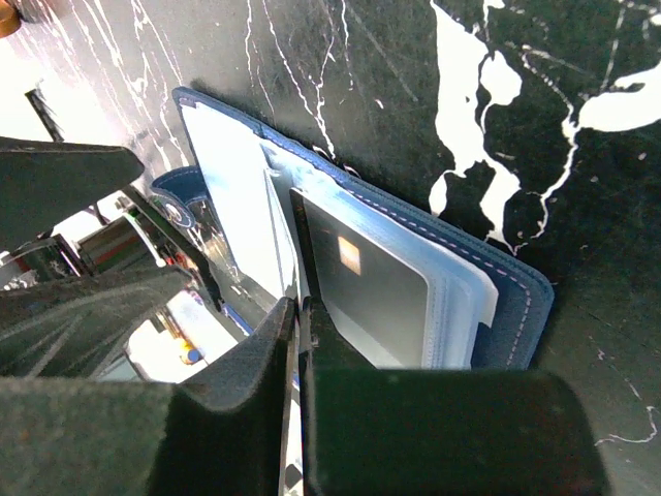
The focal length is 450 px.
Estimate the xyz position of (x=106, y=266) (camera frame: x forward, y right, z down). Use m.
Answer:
(0.375, -0.190, 0.015)

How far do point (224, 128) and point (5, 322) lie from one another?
9.1 cm

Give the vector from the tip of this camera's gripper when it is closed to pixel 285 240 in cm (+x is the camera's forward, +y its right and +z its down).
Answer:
(1.3, -0.5, -2.2)

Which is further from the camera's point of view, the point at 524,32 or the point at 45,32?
the point at 45,32

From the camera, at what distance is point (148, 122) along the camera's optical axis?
247mm

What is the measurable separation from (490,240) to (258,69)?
83 mm

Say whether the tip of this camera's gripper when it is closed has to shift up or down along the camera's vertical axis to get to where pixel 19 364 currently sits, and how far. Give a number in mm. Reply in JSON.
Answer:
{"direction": "down", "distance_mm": 18}

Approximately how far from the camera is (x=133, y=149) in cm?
30.9

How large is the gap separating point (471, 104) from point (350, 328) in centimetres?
9.2

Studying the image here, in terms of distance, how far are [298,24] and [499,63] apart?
5.3cm

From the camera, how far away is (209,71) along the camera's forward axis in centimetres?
15.7

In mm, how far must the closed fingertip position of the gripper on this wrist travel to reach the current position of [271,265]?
49

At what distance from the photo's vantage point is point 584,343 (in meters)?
0.095

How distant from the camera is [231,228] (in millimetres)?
211

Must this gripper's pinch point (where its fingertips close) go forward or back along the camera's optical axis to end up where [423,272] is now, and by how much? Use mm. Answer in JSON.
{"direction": "back", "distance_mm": 41}

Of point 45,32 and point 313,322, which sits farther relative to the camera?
point 45,32

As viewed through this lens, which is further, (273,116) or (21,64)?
(21,64)

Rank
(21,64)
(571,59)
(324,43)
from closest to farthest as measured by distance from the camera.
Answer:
(571,59)
(324,43)
(21,64)

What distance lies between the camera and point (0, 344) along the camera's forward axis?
12.8 cm

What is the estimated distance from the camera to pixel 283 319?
0.120 metres

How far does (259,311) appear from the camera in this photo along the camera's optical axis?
307 mm

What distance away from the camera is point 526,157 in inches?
3.21

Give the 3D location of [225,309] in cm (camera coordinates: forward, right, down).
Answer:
(38.7, -9.1, 5.4)

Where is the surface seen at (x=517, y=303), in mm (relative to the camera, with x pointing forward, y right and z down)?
(96, 40, 12)

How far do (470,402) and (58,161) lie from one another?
0.597ft

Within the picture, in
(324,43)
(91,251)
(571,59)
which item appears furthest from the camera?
(91,251)

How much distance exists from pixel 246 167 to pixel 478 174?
92 millimetres
